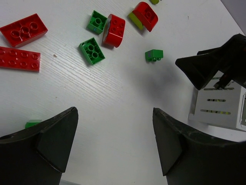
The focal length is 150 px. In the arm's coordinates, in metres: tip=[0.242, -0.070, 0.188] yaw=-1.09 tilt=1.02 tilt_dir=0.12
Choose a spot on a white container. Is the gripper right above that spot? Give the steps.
White container: at (221, 104)
Spot straight below the gripper: (74, 105)
Gap right in the picture ≈ 0.347 m
Gap up in the picture ≈ -0.001 m
Picture right, in the arm's axes = (cos(yaw), sin(yaw)) = (cos(-1.09), sin(-1.09)) = (0.462, -0.887)
Picture up, in the arm's axes = (-sin(yaw), cos(yaw)) = (0.887, 0.462)
Move = gap right * picture right + gap up * picture up = 0.347 * (0.462, -0.887) + (-0.001) * (0.887, 0.462) = (0.159, -0.308) m
Goal = tip + move = (0.242, -0.070) + (0.159, -0.308) = (0.401, -0.378) m
Length of the move = sqrt(0.159^2 + (-0.308)^2) = 0.347 m
Lined up (within 0.02 m)? 0.347 >= 0.02, so no
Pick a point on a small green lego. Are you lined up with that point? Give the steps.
Small green lego: at (154, 55)
Spot straight below the gripper: (74, 105)
Gap right in the picture ≈ 0.176 m
Gap up in the picture ≈ 0.117 m
Picture right, in the arm's axes = (cos(yaw), sin(yaw)) = (cos(-1.09), sin(-1.09)) = (0.462, -0.887)
Picture up, in the arm's axes = (-sin(yaw), cos(yaw)) = (0.887, 0.462)
Move = gap right * picture right + gap up * picture up = 0.176 * (0.462, -0.887) + 0.117 * (0.887, 0.462) = (0.185, -0.102) m
Goal = tip + move = (0.242, -0.070) + (0.185, -0.102) = (0.427, -0.172) m
Length of the move = sqrt(0.185^2 + (-0.102)^2) = 0.211 m
Lined up (within 0.02 m)? 0.211 >= 0.02, so no
